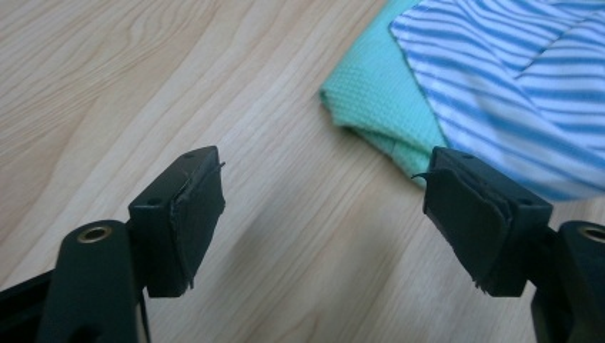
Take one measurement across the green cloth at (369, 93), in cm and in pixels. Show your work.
Physical size ≈ 4.1 cm
Endpoints: (323, 102), (415, 85)
Apparent size = √((415 - 323)² + (102 - 85)²) = 94 px
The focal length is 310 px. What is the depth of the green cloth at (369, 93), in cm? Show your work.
Distance from the camera = focal length · physical size / apparent size = 310 · 4.1 / 94 = 13.5 cm
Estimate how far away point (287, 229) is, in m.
0.119
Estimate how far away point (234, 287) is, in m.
0.109
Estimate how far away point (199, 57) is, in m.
0.156
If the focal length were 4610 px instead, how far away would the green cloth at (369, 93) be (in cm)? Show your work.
Distance from the camera = focal length · physical size / apparent size = 4610 · 4.1 / 94 = 201.1 cm
